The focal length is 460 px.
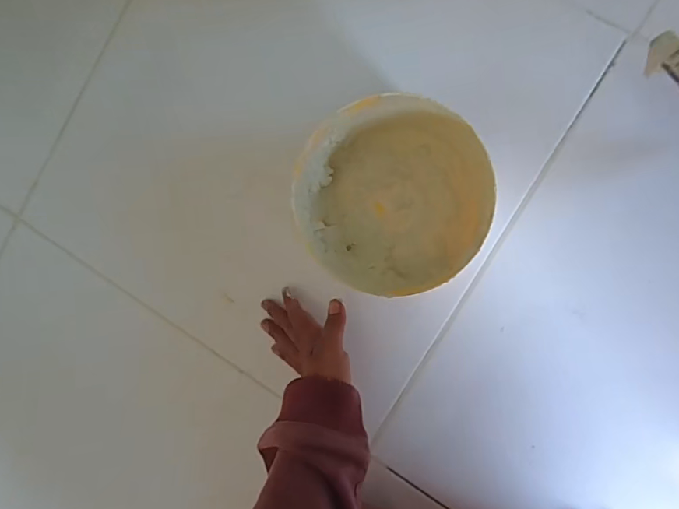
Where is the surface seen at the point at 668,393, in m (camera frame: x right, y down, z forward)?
(0.323, 0.137, 0.454)

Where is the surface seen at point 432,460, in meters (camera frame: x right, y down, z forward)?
(0.099, 0.219, 0.491)

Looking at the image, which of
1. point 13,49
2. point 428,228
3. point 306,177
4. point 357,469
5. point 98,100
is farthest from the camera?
point 13,49

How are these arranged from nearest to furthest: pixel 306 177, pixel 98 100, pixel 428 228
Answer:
1. pixel 306 177
2. pixel 428 228
3. pixel 98 100

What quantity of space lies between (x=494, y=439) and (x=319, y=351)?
0.219 meters

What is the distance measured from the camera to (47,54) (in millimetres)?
815

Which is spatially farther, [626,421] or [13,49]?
[13,49]

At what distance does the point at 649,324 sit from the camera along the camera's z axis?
1.495 feet

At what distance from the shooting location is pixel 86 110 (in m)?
0.539

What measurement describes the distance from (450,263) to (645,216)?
19.4cm

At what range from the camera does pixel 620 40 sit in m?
0.454

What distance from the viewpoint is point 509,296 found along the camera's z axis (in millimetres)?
472

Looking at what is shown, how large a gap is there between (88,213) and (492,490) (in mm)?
559

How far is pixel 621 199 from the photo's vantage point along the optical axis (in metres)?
0.453

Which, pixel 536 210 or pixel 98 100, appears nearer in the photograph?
pixel 536 210

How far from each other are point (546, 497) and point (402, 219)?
1.046ft

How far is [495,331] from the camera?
47.5 centimetres

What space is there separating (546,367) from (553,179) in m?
0.191

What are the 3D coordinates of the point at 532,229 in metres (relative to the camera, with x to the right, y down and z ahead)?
(0.195, -0.026, 0.467)

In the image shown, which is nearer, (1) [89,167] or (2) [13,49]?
(1) [89,167]

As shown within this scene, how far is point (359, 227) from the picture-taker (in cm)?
48.4

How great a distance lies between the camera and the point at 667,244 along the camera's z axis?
44.8 centimetres

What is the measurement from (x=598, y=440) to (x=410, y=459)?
0.189m
